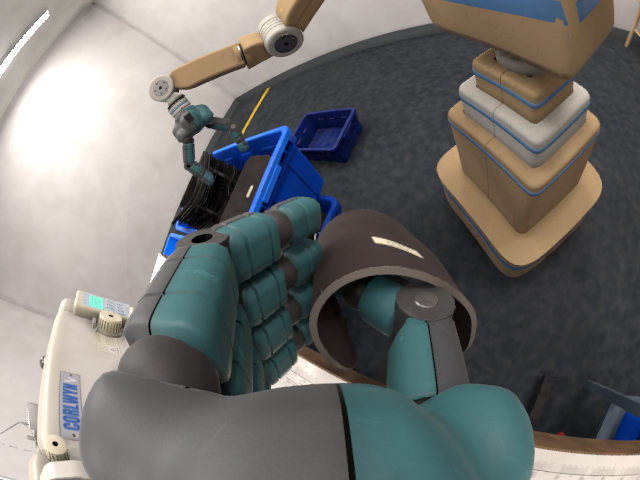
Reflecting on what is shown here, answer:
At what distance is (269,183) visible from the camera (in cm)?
65.0

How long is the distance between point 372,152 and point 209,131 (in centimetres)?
252.8

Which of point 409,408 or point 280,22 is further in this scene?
point 280,22

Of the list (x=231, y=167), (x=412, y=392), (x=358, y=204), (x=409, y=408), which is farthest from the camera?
(x=358, y=204)

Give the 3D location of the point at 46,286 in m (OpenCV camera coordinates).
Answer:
(-2.987, 0.508, 1.447)

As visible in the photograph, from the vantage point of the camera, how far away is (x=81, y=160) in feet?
5.445

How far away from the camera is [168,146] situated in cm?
245.1

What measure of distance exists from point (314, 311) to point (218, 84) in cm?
365.8

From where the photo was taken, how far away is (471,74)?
40.33 inches

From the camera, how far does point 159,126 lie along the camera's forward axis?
7.549 feet

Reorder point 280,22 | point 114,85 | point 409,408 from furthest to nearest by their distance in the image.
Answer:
point 114,85 → point 280,22 → point 409,408

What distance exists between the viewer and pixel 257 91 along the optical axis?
2.726 meters

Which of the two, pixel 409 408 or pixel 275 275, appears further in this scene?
pixel 275 275

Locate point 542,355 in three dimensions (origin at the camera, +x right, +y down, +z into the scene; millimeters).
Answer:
(755, 392, 526)

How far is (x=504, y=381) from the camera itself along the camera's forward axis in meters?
0.579

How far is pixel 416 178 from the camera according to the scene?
1.063 m

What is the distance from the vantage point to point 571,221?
46.0cm

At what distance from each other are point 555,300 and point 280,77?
3.044 meters

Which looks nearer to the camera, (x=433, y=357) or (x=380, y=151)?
(x=433, y=357)

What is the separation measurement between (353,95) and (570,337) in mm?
1852

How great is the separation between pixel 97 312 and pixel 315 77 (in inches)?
95.19

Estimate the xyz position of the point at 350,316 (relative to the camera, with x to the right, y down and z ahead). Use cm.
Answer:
(13.3, 33.3, 103.4)

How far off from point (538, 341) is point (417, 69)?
1658 millimetres
